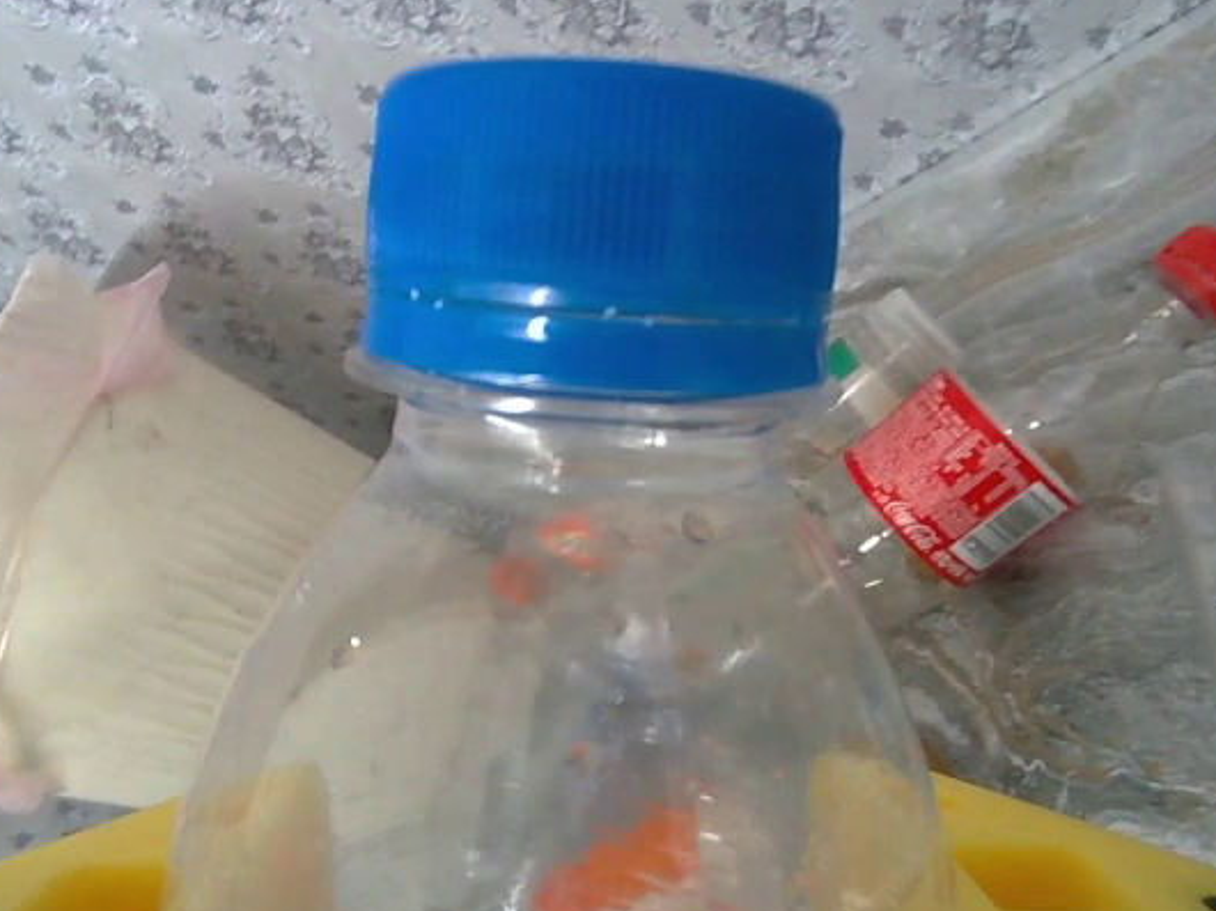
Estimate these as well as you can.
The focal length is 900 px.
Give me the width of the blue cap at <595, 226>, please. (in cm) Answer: About 2.8 centimeters
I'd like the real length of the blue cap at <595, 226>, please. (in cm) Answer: About 4.6 centimeters
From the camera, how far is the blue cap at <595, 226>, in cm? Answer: About 7.5 centimeters
